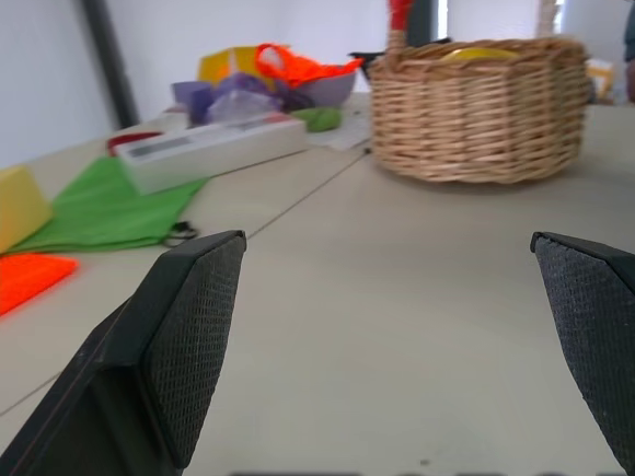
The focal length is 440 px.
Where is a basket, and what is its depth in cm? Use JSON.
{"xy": [476, 111], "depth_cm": 33.3}
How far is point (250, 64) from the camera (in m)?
0.626
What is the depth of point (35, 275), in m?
0.286
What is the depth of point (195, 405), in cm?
7.3
